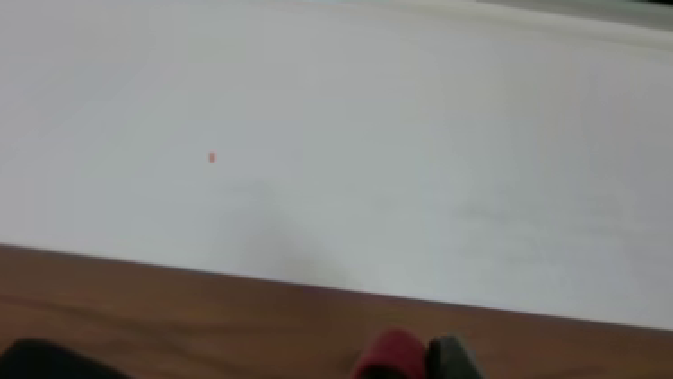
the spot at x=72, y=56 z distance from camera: 57.6 centimeters
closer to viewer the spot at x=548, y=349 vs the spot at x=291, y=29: the spot at x=291, y=29
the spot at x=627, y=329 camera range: 68.2 centimeters
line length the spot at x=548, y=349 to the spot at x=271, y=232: 34.5 centimeters
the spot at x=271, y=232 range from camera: 68.1 centimeters
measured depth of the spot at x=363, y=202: 63.2 centimeters
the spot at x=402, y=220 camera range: 63.7 centimeters
